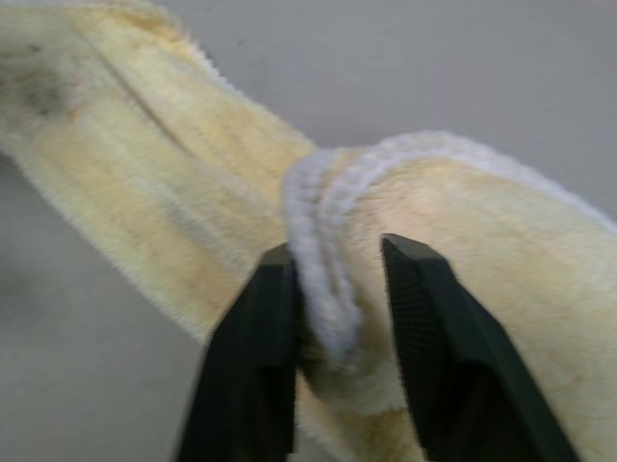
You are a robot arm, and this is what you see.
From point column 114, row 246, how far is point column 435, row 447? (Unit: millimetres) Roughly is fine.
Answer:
118 mm.
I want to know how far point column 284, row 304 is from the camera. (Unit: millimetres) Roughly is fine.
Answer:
68 mm.
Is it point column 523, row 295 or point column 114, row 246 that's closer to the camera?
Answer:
Point column 523, row 295.
